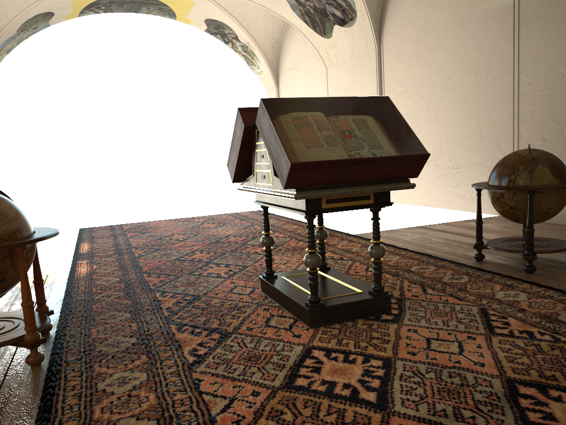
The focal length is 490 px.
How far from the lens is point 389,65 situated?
12980mm

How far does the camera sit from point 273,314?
4575 mm

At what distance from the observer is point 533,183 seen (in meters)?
5.50

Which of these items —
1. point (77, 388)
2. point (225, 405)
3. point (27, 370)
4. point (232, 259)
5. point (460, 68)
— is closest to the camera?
point (225, 405)

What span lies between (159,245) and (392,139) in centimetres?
574

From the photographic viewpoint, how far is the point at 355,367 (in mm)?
3349

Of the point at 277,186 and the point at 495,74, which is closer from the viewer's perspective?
the point at 277,186

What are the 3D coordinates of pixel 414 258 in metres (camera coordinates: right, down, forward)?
(1.74, 0.48, 6.51)

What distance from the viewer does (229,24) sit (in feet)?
62.2

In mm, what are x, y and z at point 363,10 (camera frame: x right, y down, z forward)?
(2134, -5584, 12918)

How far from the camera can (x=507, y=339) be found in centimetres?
367

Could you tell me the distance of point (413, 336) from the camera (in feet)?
12.6

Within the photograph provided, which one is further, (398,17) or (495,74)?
(398,17)

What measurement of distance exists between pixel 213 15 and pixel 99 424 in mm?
18416

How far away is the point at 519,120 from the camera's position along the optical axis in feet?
30.0

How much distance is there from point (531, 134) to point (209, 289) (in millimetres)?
6756

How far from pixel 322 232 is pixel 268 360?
2.10m

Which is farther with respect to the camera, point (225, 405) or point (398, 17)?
point (398, 17)

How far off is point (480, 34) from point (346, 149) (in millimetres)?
7725

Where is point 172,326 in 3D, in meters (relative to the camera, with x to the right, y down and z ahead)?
(-0.99, 0.94, 4.41)

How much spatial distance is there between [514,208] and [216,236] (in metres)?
5.46

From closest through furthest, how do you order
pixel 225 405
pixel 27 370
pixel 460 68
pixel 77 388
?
pixel 225 405 < pixel 77 388 < pixel 27 370 < pixel 460 68

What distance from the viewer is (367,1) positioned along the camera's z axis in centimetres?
1267
